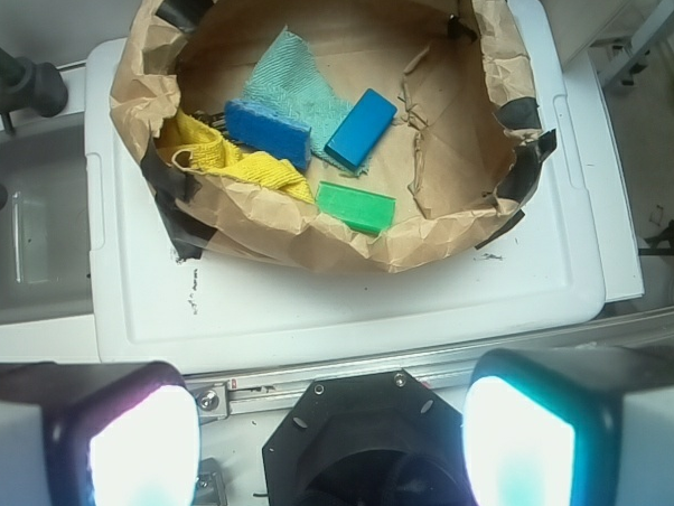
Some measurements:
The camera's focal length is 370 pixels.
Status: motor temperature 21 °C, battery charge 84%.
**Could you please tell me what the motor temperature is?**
The motor temperature is 21 °C.

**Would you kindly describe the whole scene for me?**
An open brown paper container, patched with black tape, sits on a white plastic surface. Inside it are two blue blocks, one of which looks like a sponge, along with a green block, a teal cloth and a yellow cloth. Dark gripper parts with bright, glowing areas are visible along the bottom edge.

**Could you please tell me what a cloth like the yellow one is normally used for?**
A cloth like that is normally used for wiping and cleaning surfaces.

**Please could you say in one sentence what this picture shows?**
The picture shows a robot gripper's view of a brown paper container holding colorful blocks and cloths on a white surface.

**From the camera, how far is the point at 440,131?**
About 30.3 centimetres

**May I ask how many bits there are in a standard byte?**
Eight bits.

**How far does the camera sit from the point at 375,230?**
About 28.3 centimetres

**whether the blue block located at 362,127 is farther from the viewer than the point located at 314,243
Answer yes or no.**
Yes

